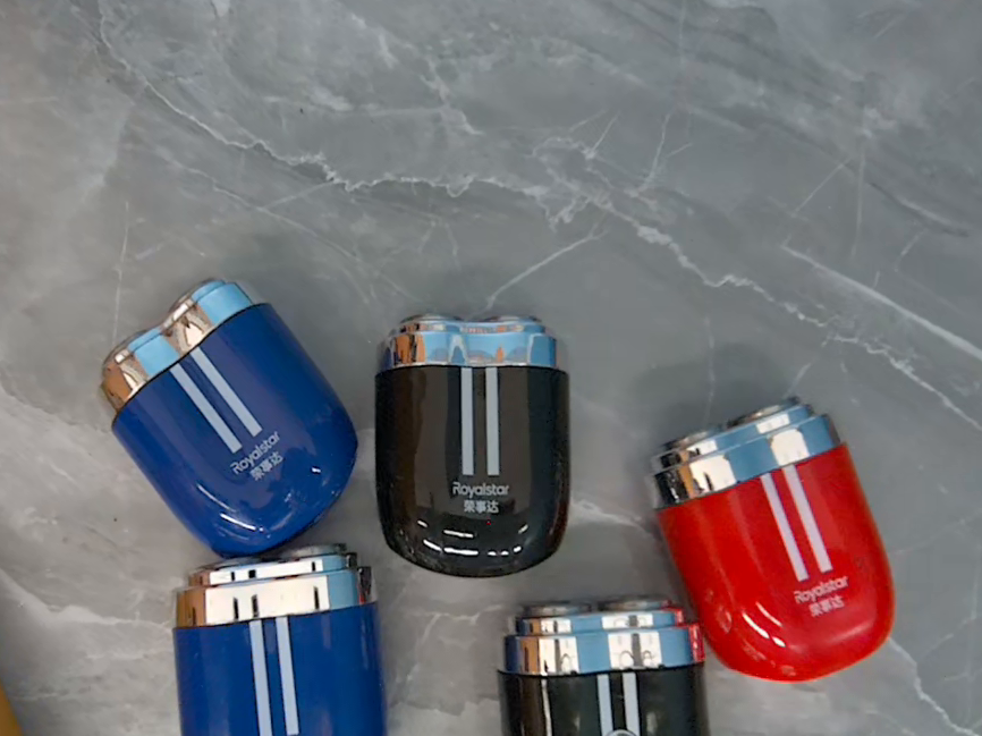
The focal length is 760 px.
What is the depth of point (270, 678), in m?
0.198
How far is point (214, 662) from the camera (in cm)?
19.9
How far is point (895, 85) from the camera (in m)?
0.265
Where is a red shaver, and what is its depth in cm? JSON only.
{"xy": [768, 526], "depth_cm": 20.7}
